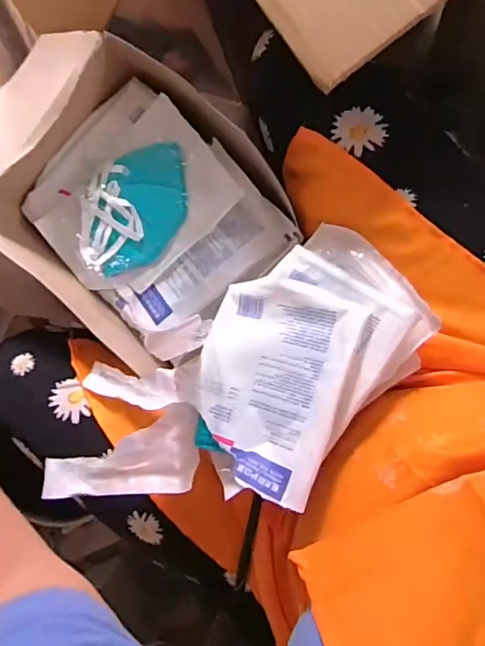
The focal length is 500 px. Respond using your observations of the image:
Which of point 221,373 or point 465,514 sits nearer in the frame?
point 465,514

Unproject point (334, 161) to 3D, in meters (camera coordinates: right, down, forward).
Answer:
(0.077, -0.134, 0.413)

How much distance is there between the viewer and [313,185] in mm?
430

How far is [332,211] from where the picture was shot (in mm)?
425

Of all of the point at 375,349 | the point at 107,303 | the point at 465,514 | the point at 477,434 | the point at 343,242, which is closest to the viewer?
the point at 465,514

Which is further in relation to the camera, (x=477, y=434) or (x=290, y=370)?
(x=290, y=370)

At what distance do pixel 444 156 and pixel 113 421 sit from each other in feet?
1.296

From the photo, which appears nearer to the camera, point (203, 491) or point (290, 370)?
point (290, 370)

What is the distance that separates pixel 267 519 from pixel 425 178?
1.143ft

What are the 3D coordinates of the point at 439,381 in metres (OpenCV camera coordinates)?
(0.156, 0.047, 0.394)

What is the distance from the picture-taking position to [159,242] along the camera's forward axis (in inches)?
19.31

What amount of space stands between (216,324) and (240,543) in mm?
192

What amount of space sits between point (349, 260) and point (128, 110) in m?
0.272

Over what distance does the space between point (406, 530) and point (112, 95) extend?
18.36 inches

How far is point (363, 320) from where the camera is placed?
14.24 inches

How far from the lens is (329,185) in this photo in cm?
42.1

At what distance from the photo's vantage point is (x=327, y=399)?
1.181 feet

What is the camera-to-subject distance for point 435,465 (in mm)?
320

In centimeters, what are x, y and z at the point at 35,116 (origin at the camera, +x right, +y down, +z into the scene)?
(-19.4, -19.3, 46.5)

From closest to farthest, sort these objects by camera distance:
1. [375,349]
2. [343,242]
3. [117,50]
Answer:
[375,349] → [343,242] → [117,50]

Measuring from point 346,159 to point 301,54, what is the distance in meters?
0.088

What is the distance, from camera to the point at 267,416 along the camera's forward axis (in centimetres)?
37.8

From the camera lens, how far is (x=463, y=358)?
38.9cm
